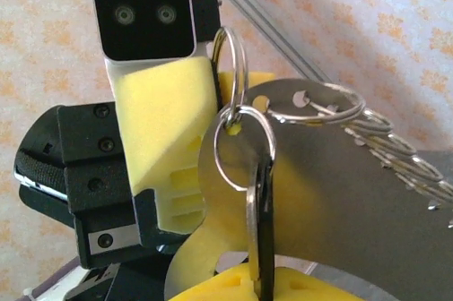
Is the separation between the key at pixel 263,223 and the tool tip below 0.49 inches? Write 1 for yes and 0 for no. 0
